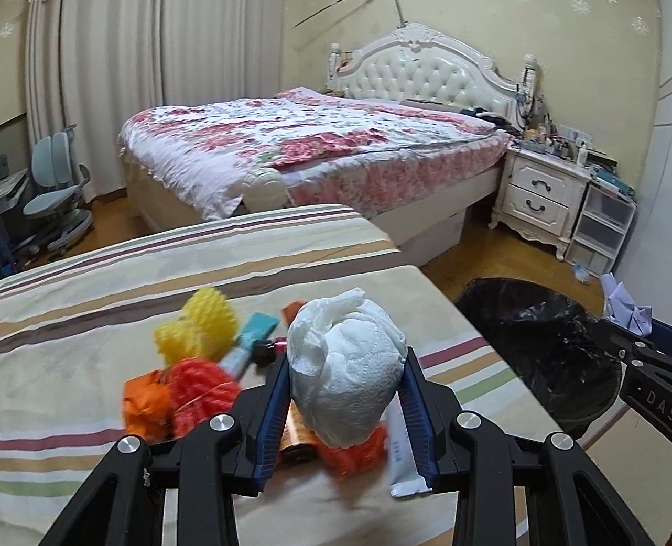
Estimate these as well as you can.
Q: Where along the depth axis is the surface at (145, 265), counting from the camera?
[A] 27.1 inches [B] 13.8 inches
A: [B]
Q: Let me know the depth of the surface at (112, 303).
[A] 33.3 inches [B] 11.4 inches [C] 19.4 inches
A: [B]
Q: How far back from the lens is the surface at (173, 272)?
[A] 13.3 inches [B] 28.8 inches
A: [A]
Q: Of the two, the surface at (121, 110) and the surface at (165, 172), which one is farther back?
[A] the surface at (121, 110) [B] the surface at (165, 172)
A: [A]
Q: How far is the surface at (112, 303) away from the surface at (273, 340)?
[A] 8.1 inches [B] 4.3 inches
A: [A]
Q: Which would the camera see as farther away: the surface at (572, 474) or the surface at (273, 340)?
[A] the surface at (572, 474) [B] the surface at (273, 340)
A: [B]
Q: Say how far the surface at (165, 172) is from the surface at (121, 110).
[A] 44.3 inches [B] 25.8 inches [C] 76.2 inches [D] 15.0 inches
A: [C]
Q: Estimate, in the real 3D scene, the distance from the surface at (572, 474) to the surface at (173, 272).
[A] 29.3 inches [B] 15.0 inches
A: [B]
